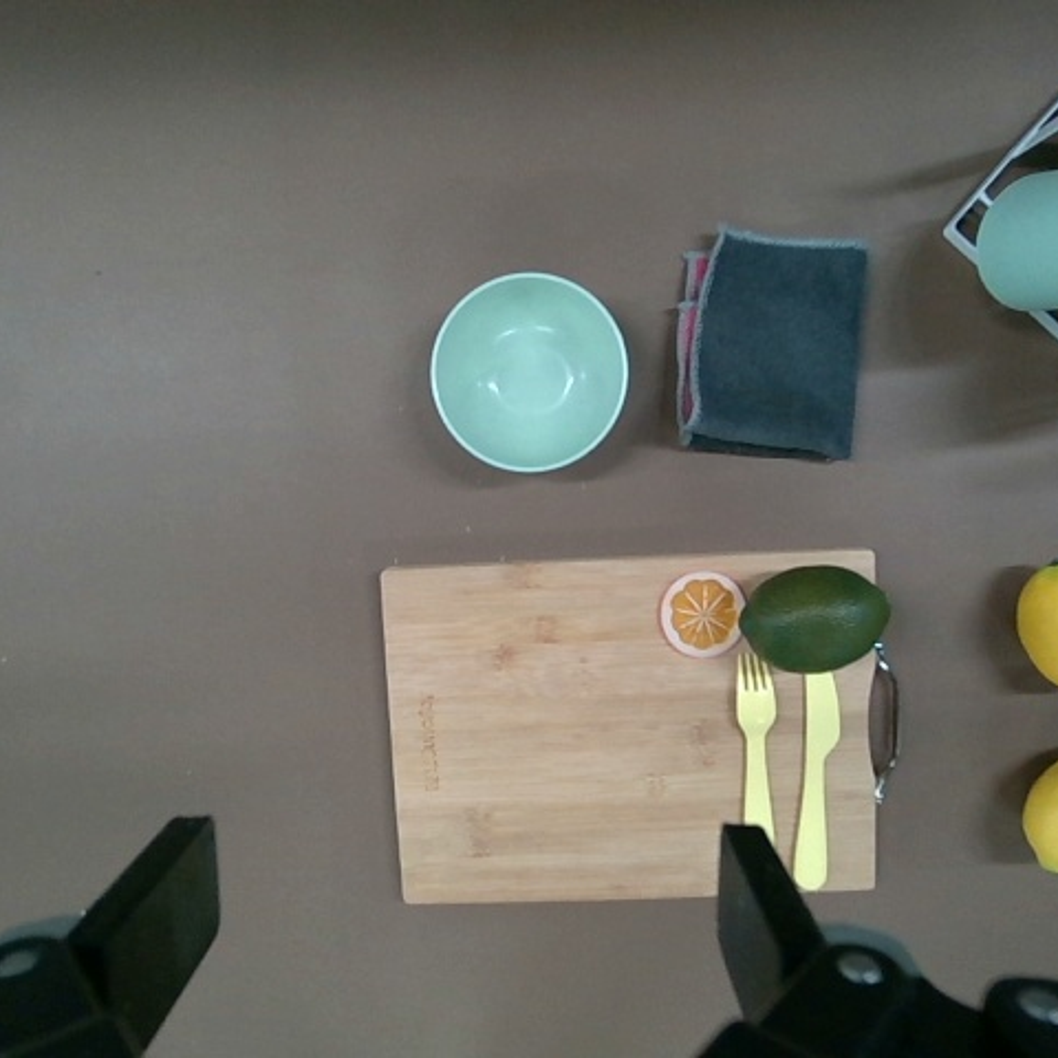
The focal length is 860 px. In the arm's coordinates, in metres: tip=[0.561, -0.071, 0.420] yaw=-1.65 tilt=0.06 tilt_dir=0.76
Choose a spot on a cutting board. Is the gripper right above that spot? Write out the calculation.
Cutting board: at (567, 750)
Going straight down, the gripper lands at: (539, 577)
Offset right in the picture: about 0.018 m
Offset up in the picture: about -0.120 m
Picture right, in the arm's axes = (cos(yaw), sin(yaw)) = (cos(-1.65), sin(-1.65)) = (-0.079, -0.997)
Picture up, in the arm's axes = (-sin(yaw), cos(yaw)) = (0.997, -0.079)
Move = offset right * picture right + offset up * picture up = 0.018 * (-0.079, -0.997) + (-0.120) * (0.997, -0.079) = (-0.121, -0.008) m
Goal = tip + move = (0.561, -0.071) + (-0.121, -0.008) = (0.440, -0.079) m
Length of the move = sqrt((-0.121)^2 + (-0.008)^2) = 0.121 m
Lined up (within 0.02 m)? 0.121 >= 0.02, so no
